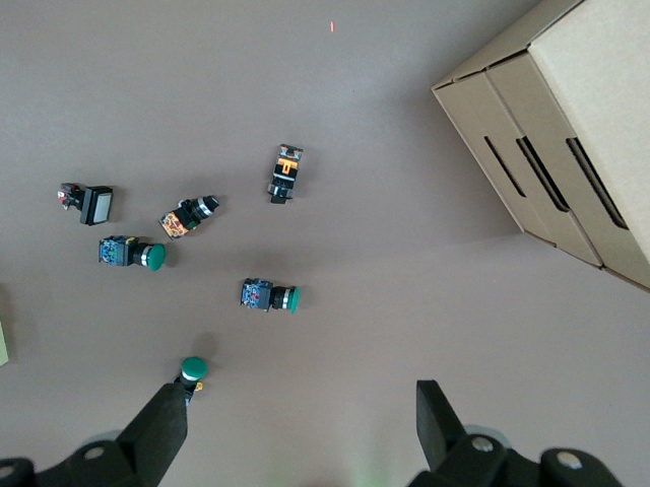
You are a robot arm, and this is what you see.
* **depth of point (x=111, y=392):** 615 mm.
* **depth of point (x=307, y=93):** 503 mm.
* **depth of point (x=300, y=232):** 552 mm.
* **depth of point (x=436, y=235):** 556 mm.
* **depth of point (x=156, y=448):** 124 mm.
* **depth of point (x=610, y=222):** 321 mm.
